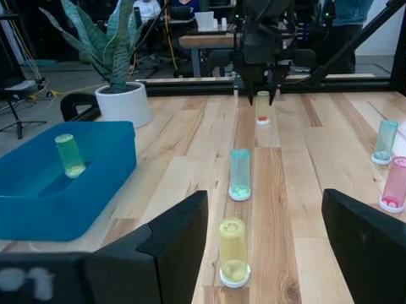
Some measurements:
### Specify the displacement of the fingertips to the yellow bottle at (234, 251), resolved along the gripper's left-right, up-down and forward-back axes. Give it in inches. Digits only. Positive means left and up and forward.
[0.7, -3.8, 3.5]

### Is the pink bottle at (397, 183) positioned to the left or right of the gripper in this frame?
right

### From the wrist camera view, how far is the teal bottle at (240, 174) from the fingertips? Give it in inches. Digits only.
9.0

